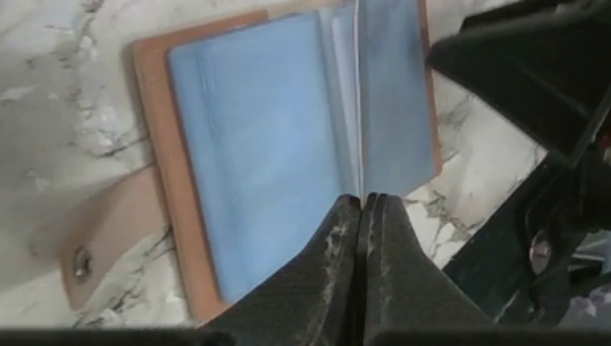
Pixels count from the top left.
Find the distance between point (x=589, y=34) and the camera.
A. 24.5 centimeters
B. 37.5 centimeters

A.

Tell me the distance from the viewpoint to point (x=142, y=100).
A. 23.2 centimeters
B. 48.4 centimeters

A.

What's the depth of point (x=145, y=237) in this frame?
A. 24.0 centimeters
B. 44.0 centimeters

A.

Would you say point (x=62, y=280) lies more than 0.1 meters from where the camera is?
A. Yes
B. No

A.

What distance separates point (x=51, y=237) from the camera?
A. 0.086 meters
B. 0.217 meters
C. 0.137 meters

B.

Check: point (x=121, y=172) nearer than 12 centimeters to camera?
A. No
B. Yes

A.

